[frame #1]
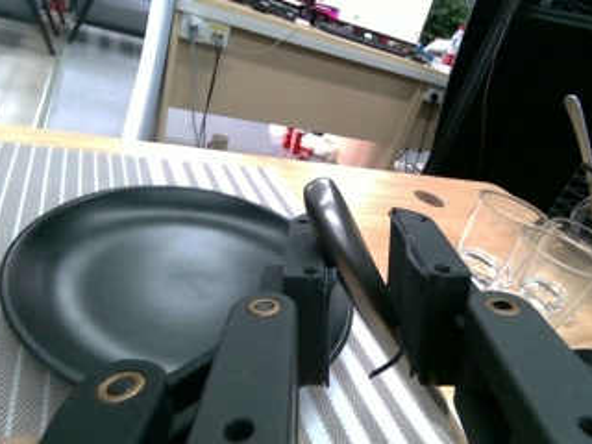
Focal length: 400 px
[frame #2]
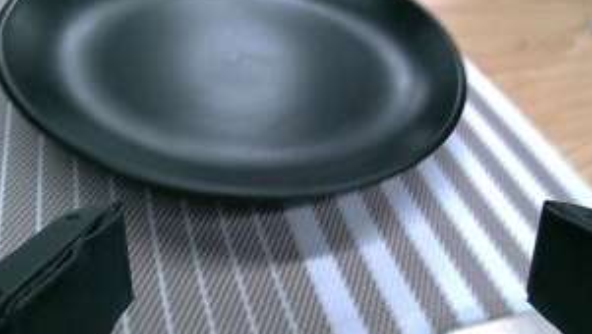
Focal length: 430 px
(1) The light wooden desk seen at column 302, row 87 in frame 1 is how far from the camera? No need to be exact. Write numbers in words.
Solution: One hundred seventy-two centimetres
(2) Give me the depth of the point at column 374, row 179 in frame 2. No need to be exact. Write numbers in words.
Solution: Fifteen centimetres
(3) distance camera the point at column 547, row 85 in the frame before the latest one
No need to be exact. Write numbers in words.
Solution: One hundred thirty-eight centimetres
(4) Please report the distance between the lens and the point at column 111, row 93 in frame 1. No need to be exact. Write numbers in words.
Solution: Two hundred forty-five centimetres
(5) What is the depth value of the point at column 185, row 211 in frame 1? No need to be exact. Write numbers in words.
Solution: Thirty-four centimetres
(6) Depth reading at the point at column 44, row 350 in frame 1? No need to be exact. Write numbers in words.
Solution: Nineteen centimetres
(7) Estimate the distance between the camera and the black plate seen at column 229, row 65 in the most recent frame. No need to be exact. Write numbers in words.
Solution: Twenty-two centimetres
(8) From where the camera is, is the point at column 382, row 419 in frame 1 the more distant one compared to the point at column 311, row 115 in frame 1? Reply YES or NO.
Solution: NO
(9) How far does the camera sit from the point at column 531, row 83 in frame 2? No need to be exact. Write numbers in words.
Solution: Twenty-seven centimetres
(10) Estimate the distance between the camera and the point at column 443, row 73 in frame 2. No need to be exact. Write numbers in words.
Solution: Twenty-one centimetres
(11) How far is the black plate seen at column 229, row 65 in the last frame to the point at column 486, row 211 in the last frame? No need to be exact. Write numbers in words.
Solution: Fourteen centimetres
